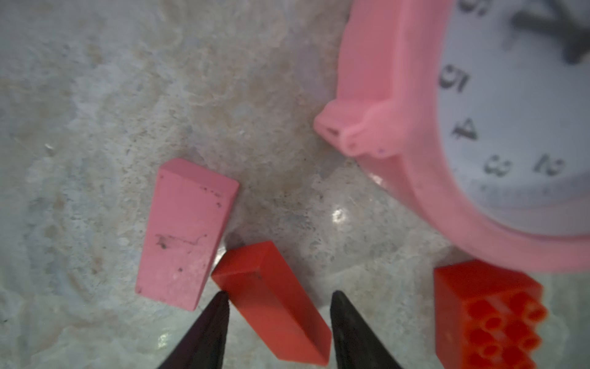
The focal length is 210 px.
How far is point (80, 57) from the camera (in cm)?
7.8
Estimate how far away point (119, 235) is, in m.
0.10
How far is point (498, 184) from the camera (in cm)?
6.2
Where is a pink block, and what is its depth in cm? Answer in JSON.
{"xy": [195, 194], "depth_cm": 7.9}
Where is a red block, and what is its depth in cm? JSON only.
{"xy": [253, 273], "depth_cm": 8.2}
